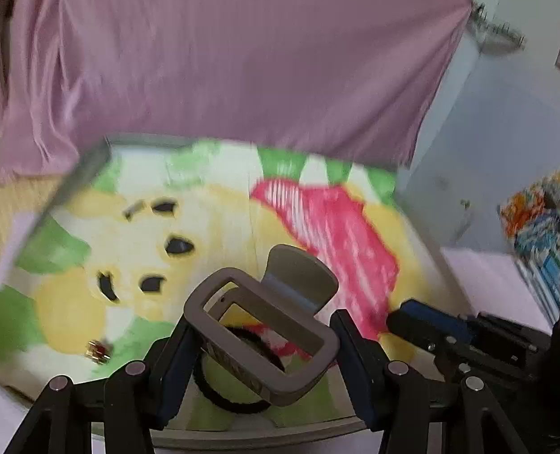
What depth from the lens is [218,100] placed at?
2.525 feet

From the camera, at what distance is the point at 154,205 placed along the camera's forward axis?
8.60 inches

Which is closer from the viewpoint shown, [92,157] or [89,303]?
[89,303]

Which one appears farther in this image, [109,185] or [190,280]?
[109,185]

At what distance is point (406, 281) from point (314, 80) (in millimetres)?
781

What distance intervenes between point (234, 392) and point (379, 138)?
1.09 metres

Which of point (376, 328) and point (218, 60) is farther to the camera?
point (218, 60)

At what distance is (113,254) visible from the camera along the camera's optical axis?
6.78 inches

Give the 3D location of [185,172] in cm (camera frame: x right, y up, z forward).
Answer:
(-9.1, 5.4, 25.4)

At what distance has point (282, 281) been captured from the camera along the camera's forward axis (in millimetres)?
116

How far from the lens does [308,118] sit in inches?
35.17

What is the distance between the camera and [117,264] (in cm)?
16.8

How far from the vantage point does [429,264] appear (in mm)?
261

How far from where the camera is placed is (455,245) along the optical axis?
1096 mm

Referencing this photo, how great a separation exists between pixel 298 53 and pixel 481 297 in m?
0.81

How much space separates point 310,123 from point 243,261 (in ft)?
2.65

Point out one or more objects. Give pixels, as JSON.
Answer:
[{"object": "black hair band", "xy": [239, 398]}, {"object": "tray", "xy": [270, 432]}]

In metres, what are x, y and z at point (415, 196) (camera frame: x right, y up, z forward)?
(0.724, 0.170, 1.340)
